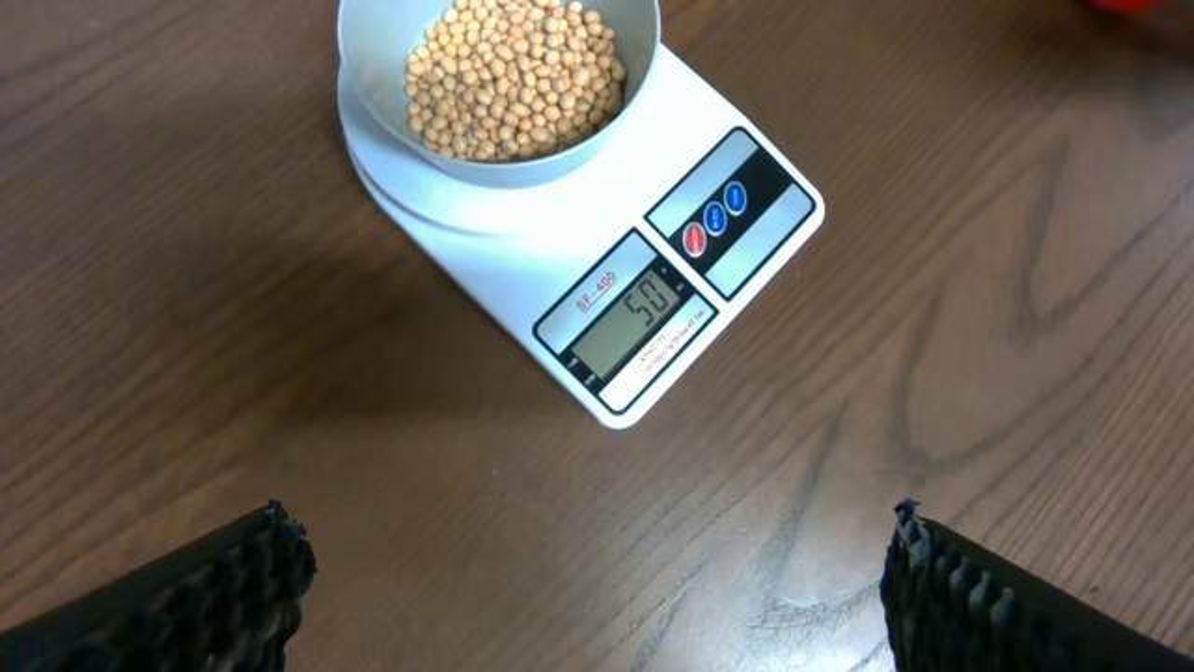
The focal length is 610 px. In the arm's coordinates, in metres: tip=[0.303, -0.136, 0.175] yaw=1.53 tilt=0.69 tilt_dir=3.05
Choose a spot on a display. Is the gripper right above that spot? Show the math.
Display: at (642, 307)
Going straight down, the gripper lands at: (583, 503)
Gap right in the picture ≈ 0.026 m
Gap up in the picture ≈ 0.086 m
Picture right, in the arm's axes = (cos(yaw), sin(yaw)) = (cos(1.53), sin(1.53)) = (0.041, 0.999)
Picture up, in the arm's axes = (-sin(yaw), cos(yaw)) = (-0.999, 0.041)
Move = gap right × picture right + gap up × picture up = 0.026 × (0.041, 0.999) + 0.086 × (-0.999, 0.041) = (-0.085, 0.029) m
Target = tip + move = (0.303, -0.136) + (-0.085, 0.029) = (0.218, -0.107) m
Length of the move = √((-0.085)² + 0.029²) = 0.090 m
Lined up (within 0.02 m)? 0.090 ≥ 0.02, so no
